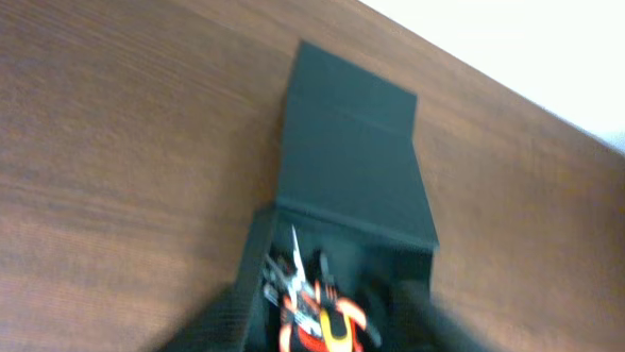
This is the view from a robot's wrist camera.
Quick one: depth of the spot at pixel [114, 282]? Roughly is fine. About 334 mm.
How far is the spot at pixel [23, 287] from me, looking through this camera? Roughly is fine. About 308 mm.
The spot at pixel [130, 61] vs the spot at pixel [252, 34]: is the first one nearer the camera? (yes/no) Yes.
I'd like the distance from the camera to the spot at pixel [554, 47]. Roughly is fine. About 537 mm.
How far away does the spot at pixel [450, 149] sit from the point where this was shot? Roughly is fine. About 541 mm.
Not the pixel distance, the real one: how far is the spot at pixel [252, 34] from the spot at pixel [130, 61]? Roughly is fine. About 149 mm.
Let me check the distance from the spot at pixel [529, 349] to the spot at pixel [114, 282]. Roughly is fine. About 588 mm.
